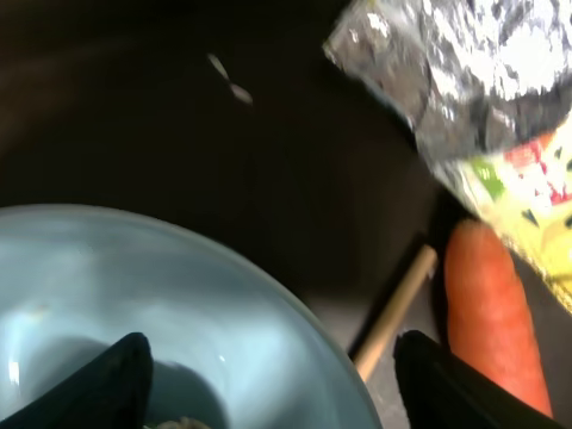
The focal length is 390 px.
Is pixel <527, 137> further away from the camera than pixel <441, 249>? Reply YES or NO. NO
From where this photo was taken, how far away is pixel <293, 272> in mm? 115
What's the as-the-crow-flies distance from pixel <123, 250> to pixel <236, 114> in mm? 48
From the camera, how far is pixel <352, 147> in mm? 112
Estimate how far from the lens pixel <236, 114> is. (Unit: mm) 109
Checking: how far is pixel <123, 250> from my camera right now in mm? 98
